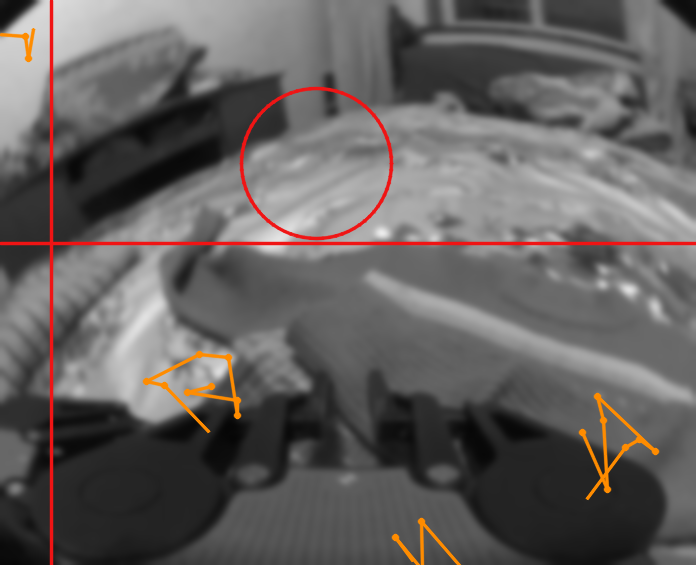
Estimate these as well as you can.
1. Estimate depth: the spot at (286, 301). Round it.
9 inches.
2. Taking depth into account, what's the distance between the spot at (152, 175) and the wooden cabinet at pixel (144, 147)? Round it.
5 inches.
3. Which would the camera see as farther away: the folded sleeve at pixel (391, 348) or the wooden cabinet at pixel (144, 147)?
The wooden cabinet.
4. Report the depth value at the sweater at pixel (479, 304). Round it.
9 inches.
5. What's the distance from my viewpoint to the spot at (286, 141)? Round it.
31 inches.
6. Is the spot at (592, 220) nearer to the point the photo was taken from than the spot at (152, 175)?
Yes.
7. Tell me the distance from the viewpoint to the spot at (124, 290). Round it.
13 inches.
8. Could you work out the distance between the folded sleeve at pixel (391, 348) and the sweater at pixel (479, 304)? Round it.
3 inches.
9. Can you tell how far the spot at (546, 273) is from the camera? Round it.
10 inches.
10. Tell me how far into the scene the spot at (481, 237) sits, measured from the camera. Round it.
12 inches.
